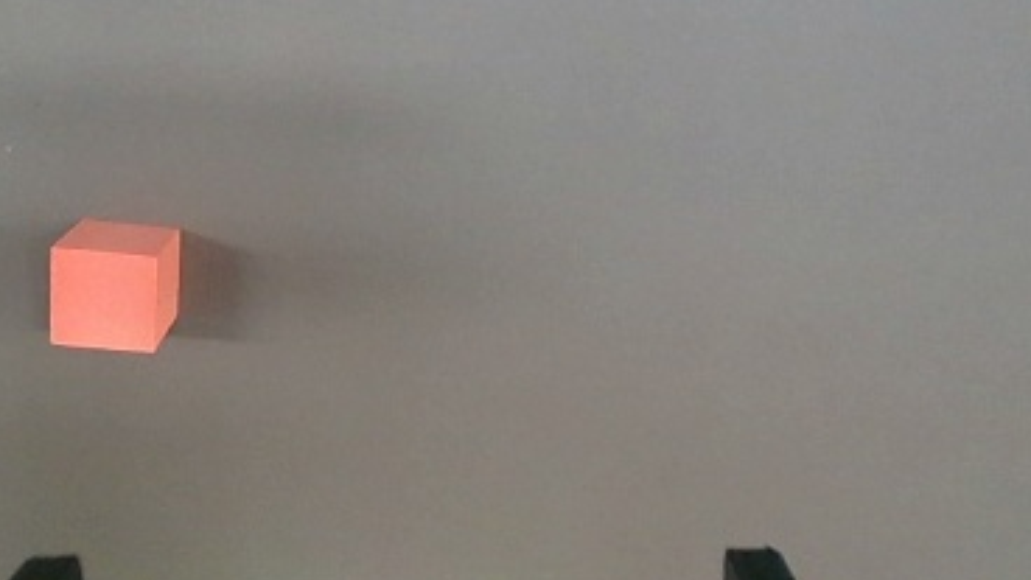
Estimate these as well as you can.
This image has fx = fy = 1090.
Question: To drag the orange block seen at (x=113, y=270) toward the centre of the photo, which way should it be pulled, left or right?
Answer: right

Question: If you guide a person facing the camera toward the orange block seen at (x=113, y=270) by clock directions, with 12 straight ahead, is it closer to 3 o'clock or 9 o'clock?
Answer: 3 o'clock

